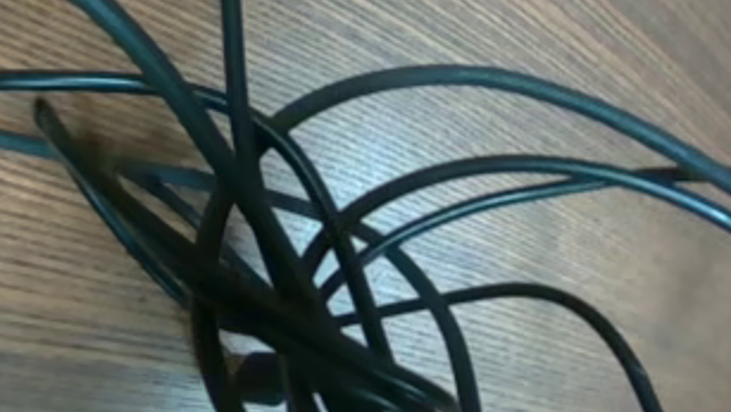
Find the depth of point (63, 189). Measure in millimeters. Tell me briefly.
The distance from the camera to point (63, 189) is 169 millimeters.
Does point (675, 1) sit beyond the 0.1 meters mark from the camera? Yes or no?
Yes.
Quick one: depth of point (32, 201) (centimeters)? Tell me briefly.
From the lens, point (32, 201) is about 16.5 centimeters away.
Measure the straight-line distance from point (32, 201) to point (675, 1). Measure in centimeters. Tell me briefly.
From point (32, 201) to point (675, 1) it is 23.4 centimeters.
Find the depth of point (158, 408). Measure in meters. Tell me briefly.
Looking through the camera, point (158, 408) is about 0.202 meters away.
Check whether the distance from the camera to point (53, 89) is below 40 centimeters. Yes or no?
Yes.
